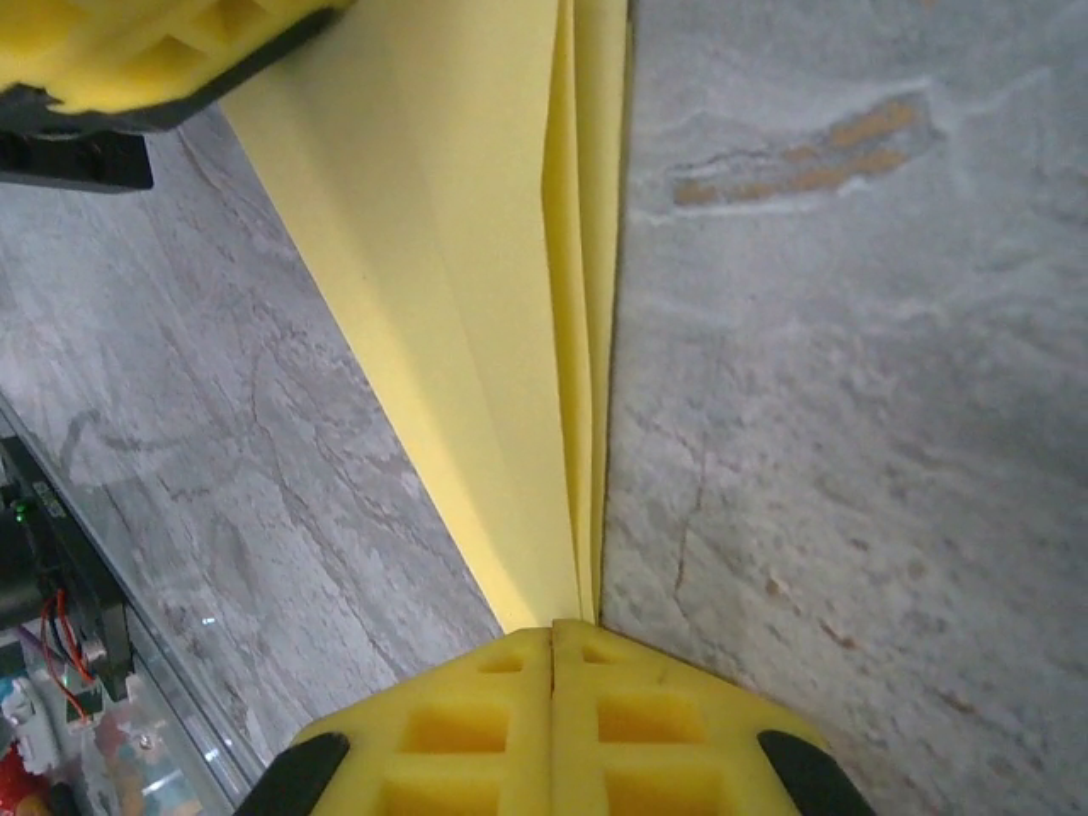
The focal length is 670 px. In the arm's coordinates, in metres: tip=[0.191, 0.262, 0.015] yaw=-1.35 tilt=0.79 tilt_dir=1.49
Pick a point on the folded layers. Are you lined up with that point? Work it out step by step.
Folded layers: at (510, 306)
Spot straight below the gripper: (569, 650)
Offset right in the image ≈ -0.004 m
Offset up in the image ≈ 0.049 m
Image right, in the arm's axes = (cos(yaw), sin(yaw)) = (cos(-1.35), sin(-1.35)) = (0.219, -0.976)
Image up, in the arm's axes = (-sin(yaw), cos(yaw)) = (0.976, 0.219)
Move = offset right · image right + offset up · image up = -0.004 · (0.219, -0.976) + 0.049 · (0.976, 0.219) = (0.047, 0.015) m
Target = tip + move = (0.191, 0.262) + (0.047, 0.015) = (0.238, 0.277) m
Distance to move = √(0.047² + 0.015²) = 0.049 m
Lined up (within 0.02 m)? 0.049 ≥ 0.02, so no
